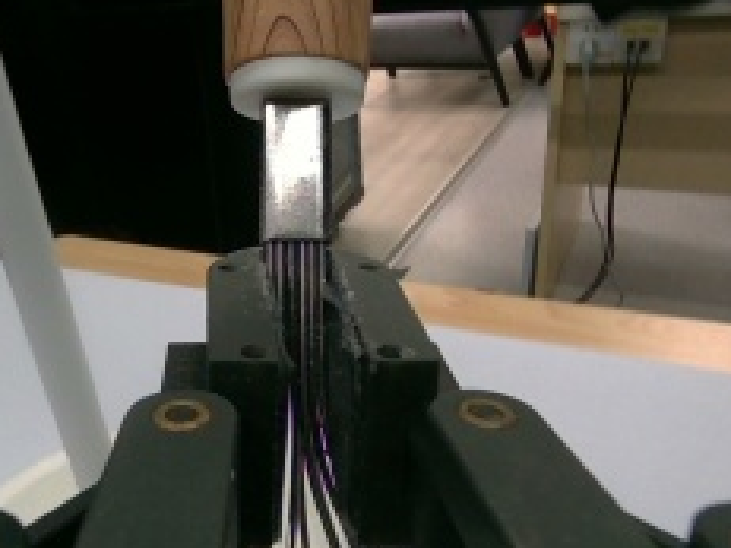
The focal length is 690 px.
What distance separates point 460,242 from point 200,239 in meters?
0.826

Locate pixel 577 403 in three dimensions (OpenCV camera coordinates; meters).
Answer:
(0.119, 0.075, 0.418)

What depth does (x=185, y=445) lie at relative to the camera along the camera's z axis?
65 mm

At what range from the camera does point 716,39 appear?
1.363 meters

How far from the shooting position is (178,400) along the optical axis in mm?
72

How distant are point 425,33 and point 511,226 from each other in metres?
1.501

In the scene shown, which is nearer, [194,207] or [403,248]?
[194,207]

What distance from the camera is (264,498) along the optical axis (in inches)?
3.17

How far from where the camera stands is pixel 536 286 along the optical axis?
174.7 centimetres

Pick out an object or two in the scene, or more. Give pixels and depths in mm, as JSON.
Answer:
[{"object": "metal ferrule", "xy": [299, 178], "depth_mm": 107}]

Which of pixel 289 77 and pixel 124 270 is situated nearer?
pixel 289 77

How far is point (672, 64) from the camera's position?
4.615ft

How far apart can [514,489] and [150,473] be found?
3.3 cm

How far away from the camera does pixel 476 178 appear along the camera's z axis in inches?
99.55

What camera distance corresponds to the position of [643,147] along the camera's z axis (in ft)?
4.920

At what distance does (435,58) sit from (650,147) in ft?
6.623

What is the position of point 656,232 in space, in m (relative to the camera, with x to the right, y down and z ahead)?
(0.802, -0.114, 2.093)

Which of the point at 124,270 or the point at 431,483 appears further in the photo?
the point at 124,270
